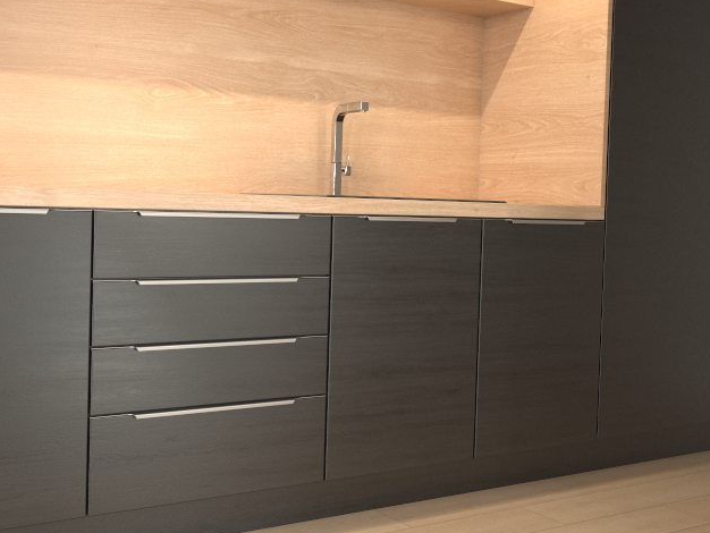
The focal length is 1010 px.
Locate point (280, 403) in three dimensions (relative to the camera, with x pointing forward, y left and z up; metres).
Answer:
(2.52, 0.18, -0.34)

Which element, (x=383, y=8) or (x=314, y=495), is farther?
(x=383, y=8)

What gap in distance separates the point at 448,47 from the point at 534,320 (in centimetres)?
107

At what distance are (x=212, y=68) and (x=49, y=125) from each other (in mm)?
521

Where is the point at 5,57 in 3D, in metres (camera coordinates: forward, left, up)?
(2.68, 0.93, 0.56)

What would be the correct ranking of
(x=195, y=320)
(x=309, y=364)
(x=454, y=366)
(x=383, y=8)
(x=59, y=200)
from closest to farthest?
(x=59, y=200) < (x=195, y=320) < (x=309, y=364) < (x=454, y=366) < (x=383, y=8)

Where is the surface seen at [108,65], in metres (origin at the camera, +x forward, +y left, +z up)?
(2.84, 0.69, 0.57)

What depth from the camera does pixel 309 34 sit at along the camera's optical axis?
3.18m

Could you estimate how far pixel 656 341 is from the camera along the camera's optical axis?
10.8ft

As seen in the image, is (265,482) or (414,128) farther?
(414,128)

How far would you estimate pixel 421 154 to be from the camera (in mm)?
3450

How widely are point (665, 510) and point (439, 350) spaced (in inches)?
30.7

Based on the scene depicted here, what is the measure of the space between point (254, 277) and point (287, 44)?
968 mm

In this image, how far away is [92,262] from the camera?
7.40ft

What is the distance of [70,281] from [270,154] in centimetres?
105

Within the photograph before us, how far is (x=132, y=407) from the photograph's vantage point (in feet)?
7.62

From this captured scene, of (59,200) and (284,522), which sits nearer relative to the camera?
(59,200)

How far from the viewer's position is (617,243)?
10.4 feet

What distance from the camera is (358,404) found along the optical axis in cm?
266

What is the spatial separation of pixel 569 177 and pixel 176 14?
52.2 inches

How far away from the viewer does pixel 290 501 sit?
263 centimetres

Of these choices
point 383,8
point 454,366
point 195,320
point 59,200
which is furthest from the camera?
point 383,8

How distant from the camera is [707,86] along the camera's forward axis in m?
3.34
